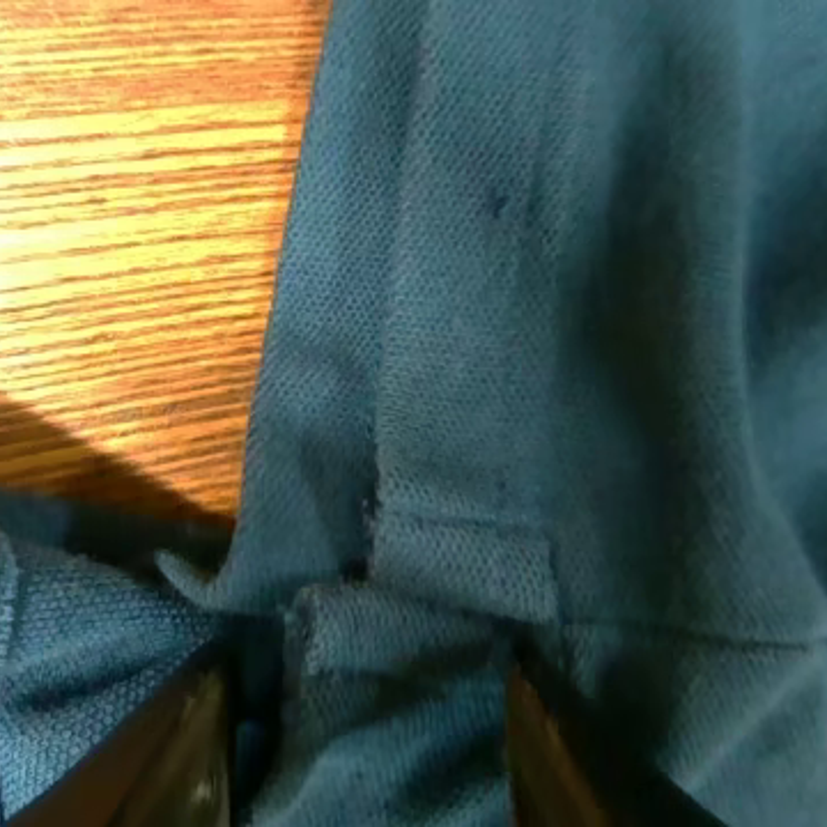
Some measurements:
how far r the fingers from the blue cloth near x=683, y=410 Estimated at 2.2 inches.
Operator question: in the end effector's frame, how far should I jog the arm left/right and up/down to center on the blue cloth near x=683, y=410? It's 1.7 inches to the right and 1.1 inches up.
